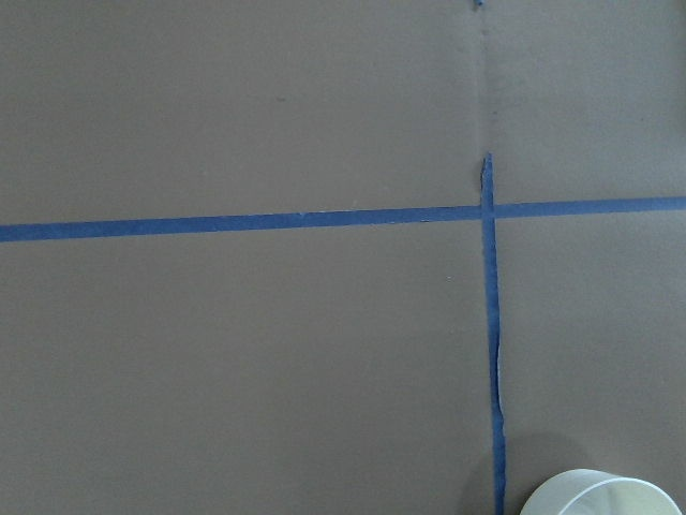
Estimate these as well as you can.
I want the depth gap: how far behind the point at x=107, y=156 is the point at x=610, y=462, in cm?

4.6 cm

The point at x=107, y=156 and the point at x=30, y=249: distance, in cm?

6.5 cm

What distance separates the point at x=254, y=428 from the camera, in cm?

28.8 cm

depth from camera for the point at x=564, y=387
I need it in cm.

31.5 cm

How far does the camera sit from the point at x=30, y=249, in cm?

26.9 cm

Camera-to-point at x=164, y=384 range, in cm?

28.1 cm

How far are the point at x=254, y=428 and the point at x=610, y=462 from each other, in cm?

22.7 cm

